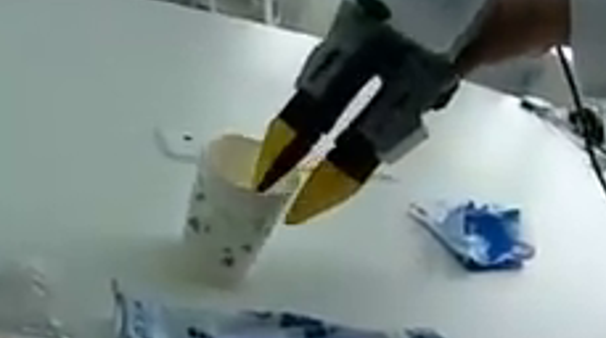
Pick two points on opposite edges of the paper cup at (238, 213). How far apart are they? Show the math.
True span ≈ 5.5 cm
Opposite edges: (194, 189), (271, 231)
Span in pixels = sqrt((271 - 194)^2 + (231 - 189)^2) = 88 px
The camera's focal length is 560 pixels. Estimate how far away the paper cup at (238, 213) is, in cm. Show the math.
Depth = focal length * true span / span in pixels = 560 * 5.5 / 88 = 35.0 cm
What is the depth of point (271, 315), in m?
0.346
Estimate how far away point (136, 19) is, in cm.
88.3
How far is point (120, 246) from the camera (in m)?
0.366
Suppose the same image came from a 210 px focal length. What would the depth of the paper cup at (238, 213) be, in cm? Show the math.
Depth = focal length * true span / span in pixels = 210 * 5.5 / 88 = 13.1 cm
